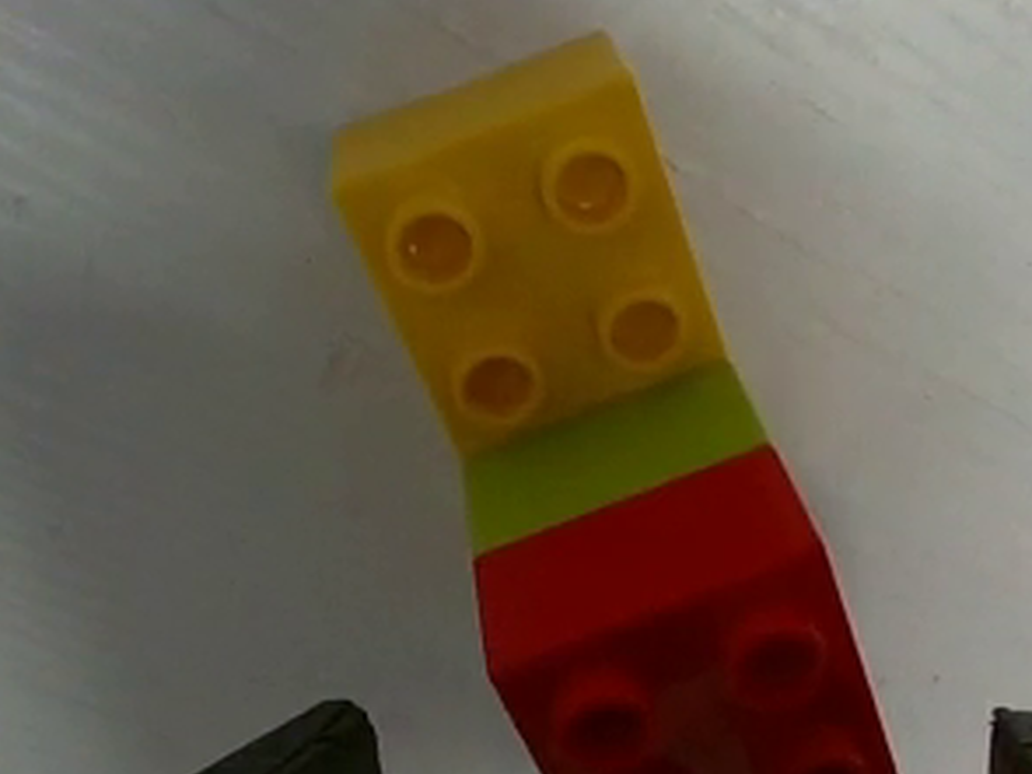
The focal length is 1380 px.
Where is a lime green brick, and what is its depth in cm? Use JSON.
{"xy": [676, 429], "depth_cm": 14.1}
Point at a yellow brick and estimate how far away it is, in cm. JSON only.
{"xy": [509, 204], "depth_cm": 13.4}
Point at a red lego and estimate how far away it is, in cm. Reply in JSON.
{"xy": [669, 639], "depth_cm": 12.2}
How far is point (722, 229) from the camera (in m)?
0.16
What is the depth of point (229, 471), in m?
0.17
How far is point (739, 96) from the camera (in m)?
0.15
